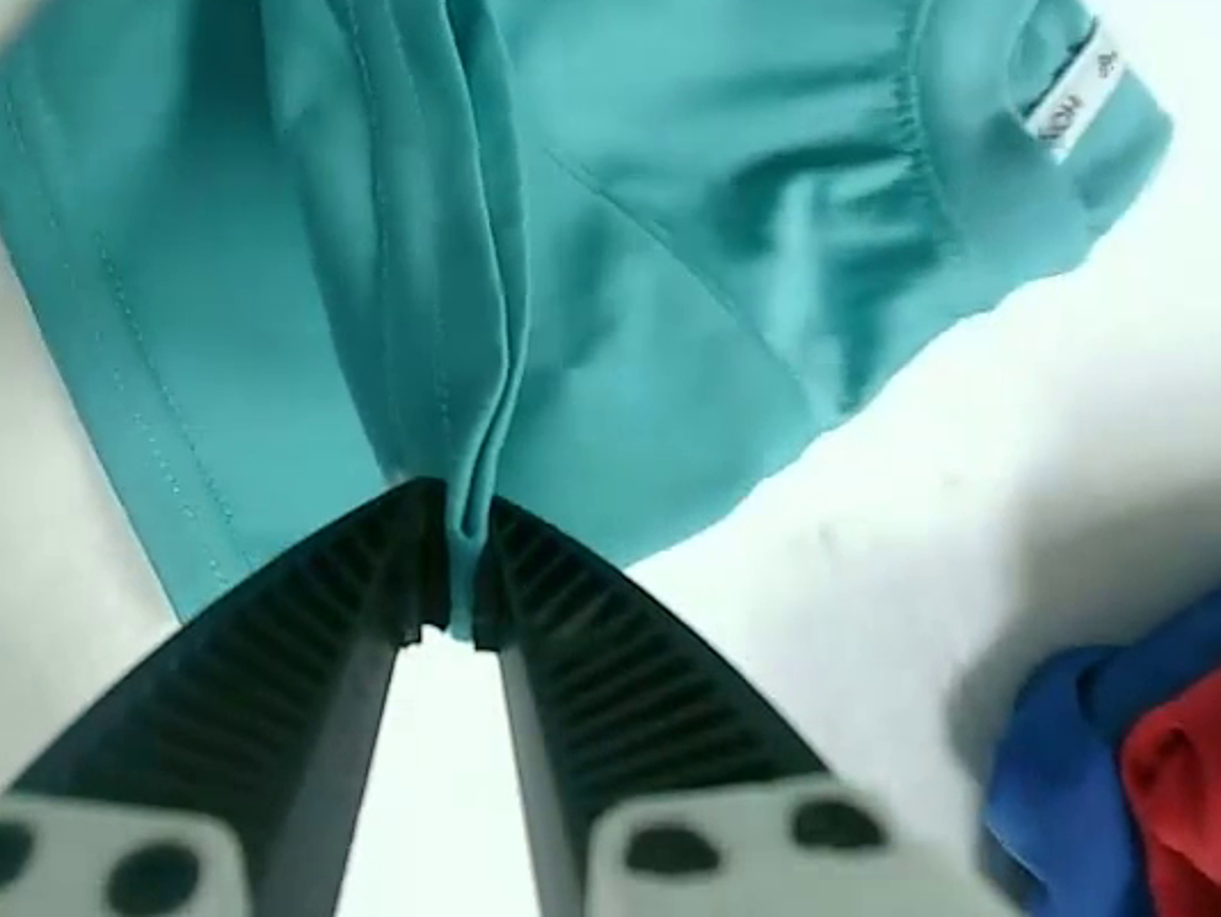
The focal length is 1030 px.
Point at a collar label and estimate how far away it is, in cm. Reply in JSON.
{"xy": [1073, 81], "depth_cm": 20.3}
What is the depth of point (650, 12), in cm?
19.4
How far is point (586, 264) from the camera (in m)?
0.195
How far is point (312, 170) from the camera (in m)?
0.172
